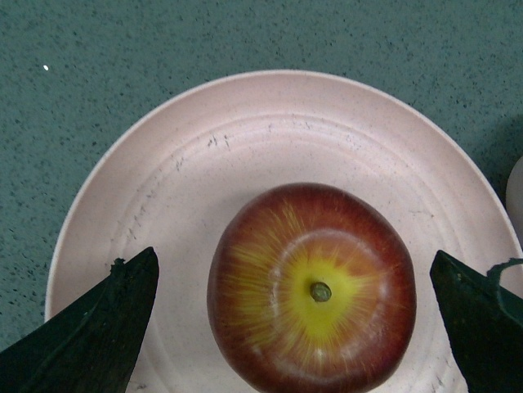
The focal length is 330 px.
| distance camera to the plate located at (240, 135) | 18.9 cm. |
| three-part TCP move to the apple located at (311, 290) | Right: 0.6 cm, down: 0.8 cm, back: 0.5 cm. |
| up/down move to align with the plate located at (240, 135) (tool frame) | Up: 0.5 cm. |
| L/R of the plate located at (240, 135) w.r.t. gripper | Left. |
